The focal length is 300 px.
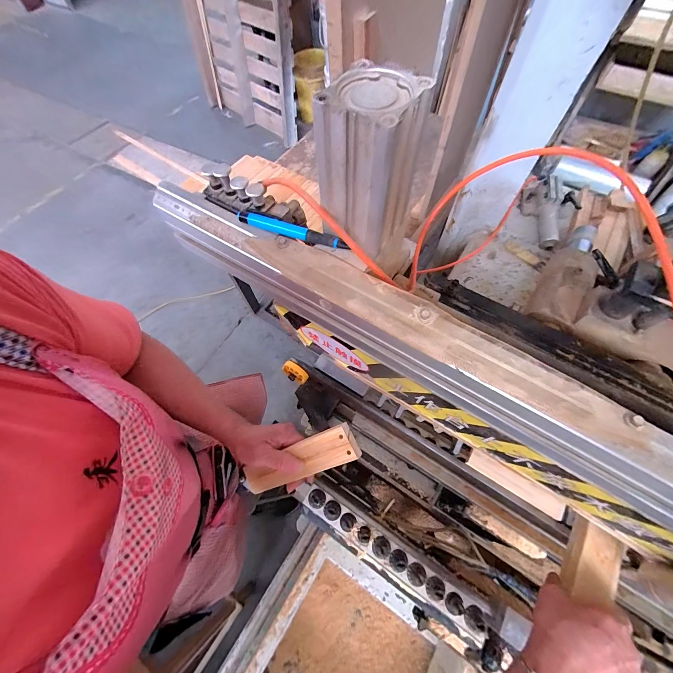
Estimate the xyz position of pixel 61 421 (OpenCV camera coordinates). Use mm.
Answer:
(-195, 60, 213)

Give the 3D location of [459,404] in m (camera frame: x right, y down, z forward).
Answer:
(0.126, 0.070, 0.308)

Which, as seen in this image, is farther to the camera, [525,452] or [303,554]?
[303,554]

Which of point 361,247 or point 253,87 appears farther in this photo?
point 253,87

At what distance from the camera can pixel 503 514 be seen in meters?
0.53

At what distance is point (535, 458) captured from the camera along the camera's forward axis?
0.30m

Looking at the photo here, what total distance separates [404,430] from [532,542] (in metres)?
0.32

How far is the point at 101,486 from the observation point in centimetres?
23.0

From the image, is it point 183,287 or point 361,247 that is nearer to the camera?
point 361,247

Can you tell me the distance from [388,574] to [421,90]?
0.63 meters

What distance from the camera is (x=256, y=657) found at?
0.82m

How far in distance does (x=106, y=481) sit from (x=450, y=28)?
82.2 centimetres

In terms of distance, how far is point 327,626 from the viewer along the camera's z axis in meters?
1.04

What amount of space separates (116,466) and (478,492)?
1.803 ft

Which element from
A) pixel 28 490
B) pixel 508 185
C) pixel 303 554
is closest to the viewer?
pixel 28 490

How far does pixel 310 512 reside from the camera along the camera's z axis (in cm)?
52.7

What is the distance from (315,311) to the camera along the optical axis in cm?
33.0

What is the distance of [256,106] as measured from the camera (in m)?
2.15

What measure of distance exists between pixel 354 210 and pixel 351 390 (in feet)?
0.99

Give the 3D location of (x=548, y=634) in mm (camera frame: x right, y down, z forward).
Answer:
(206, 288, 290)

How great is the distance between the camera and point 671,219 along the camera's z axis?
1.933 feet

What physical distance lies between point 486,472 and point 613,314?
0.967 ft

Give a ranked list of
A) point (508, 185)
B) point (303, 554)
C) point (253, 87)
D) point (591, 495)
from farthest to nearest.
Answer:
point (253, 87)
point (303, 554)
point (508, 185)
point (591, 495)
